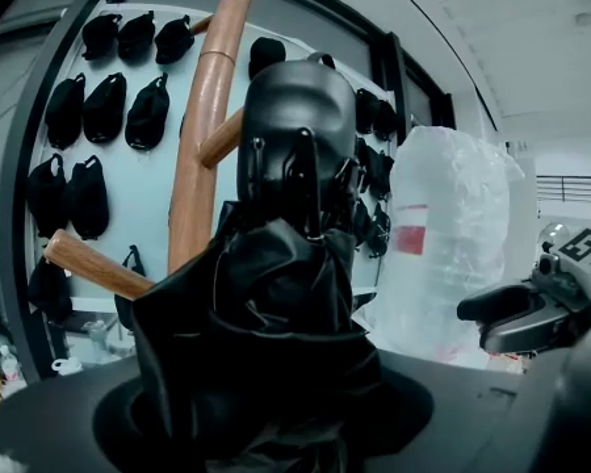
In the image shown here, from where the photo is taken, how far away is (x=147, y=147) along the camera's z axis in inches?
20.53

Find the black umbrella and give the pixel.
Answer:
(269, 305)

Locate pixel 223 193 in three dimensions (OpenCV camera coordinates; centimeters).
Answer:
(-25.5, -15.7, 67.7)

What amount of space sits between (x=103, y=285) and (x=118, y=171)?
66.7 centimetres

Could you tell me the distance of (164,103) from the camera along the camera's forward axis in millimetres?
495

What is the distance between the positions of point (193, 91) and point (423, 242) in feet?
1.378

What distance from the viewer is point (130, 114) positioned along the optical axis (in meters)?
0.444

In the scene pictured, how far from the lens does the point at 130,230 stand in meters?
0.525

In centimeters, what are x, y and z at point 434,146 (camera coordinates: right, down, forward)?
(28.2, -18.1, 34.9)

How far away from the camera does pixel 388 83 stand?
43.97 inches

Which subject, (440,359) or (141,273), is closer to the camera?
(440,359)

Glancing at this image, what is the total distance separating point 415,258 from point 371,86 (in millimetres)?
1159

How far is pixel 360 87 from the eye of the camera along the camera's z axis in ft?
3.177

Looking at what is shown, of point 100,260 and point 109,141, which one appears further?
point 109,141

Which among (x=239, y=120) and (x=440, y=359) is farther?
(x=440, y=359)

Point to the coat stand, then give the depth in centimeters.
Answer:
(201, 134), 12.0 centimeters

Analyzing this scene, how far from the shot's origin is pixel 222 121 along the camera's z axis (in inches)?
5.12

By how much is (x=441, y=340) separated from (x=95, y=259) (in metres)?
0.501

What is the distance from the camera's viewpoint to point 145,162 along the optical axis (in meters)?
0.531
